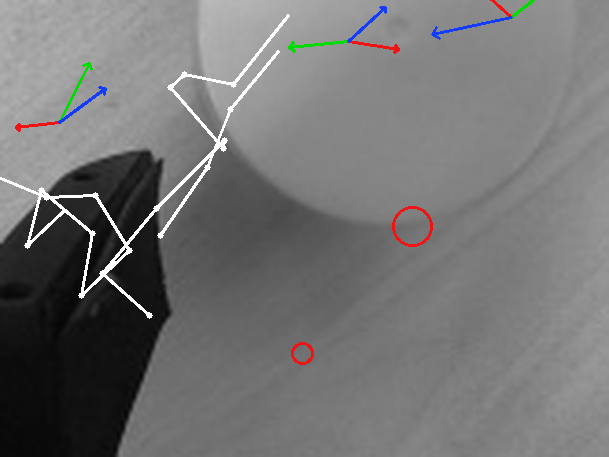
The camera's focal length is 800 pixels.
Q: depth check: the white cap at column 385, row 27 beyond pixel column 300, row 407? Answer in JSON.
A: {"result": false}
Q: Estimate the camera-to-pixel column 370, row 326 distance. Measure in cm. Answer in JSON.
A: {"result_cm": 14.3}
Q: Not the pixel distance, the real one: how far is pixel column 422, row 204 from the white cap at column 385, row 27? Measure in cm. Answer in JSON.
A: {"result_cm": 1.9}
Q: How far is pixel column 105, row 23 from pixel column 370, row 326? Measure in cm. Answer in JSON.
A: {"result_cm": 6.8}
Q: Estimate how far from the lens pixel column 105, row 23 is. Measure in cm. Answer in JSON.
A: {"result_cm": 12.8}
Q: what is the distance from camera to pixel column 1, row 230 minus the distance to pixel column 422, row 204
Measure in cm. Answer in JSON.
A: {"result_cm": 4.7}
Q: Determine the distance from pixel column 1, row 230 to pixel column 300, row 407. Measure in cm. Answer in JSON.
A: {"result_cm": 5.9}
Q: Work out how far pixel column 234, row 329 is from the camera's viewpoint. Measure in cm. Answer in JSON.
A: {"result_cm": 13.9}
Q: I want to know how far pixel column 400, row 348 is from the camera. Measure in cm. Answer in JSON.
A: {"result_cm": 14.5}
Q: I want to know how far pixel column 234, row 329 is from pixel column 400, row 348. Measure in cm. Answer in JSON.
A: {"result_cm": 3.0}
